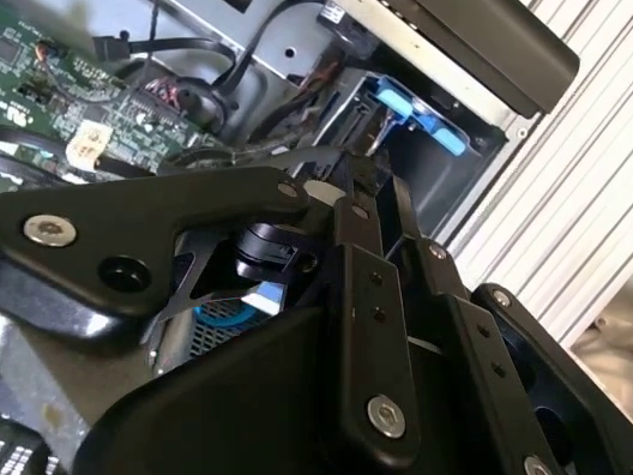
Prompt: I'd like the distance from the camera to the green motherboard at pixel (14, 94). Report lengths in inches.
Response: 11.6 inches

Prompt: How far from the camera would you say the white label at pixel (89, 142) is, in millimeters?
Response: 205 millimeters

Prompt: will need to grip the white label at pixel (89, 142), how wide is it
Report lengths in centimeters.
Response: 1.3 centimeters

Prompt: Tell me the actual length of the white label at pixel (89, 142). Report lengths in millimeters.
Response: 21 millimeters

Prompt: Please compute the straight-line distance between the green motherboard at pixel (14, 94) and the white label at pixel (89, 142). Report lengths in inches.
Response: 5.5 inches

